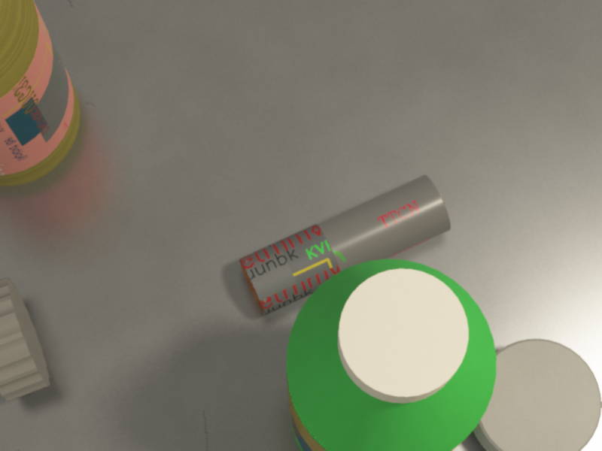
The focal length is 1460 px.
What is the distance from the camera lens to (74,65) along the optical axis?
52.2 cm

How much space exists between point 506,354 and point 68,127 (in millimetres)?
167

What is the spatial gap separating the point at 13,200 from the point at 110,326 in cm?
5.7

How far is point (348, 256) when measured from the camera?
0.486m

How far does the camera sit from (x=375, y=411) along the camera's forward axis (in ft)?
1.178

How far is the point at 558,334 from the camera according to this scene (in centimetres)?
50.0

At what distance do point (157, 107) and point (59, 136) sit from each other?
0.133ft

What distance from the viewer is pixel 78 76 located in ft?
1.711

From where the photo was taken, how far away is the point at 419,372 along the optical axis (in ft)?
1.104

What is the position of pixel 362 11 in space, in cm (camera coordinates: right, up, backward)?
(2.2, 7.7, -52.7)

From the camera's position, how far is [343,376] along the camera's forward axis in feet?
1.175

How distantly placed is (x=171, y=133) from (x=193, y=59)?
0.094ft

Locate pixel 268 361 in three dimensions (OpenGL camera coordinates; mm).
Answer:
(-11, -46, -498)

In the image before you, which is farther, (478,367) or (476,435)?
(476,435)

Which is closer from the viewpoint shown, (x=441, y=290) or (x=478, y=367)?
(x=441, y=290)

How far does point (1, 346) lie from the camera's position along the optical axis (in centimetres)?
46.2

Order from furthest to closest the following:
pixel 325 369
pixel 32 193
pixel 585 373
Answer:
pixel 32 193 → pixel 585 373 → pixel 325 369

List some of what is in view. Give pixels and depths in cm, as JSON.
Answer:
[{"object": "battery", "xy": [345, 243], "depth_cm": 48.6}]
